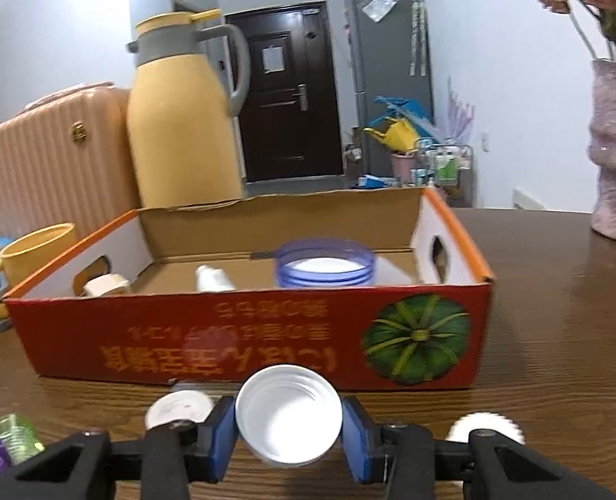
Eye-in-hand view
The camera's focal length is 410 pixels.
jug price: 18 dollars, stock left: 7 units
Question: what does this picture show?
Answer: a robot gripper holding a white round lid in front of an open red box on a wooden table.

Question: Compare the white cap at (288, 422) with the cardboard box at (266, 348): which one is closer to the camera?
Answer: The white cap.

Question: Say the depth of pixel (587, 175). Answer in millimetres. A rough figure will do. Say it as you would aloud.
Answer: Eight hundred sixty-nine millimetres.

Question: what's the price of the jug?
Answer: 18 dollars

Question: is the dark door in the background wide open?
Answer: no, the door is closed.

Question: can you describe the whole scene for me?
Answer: a gripper is holding a round white cap over a dark wooden table, with a couple more white round pieces lying nearby. behind it is an open red cardboard box with a few items inside, next to a yellow jug, a yellow cup and a ribbed pinkish case. further back there's a dark door, white walls and some clutter, with a vase at the right edge.

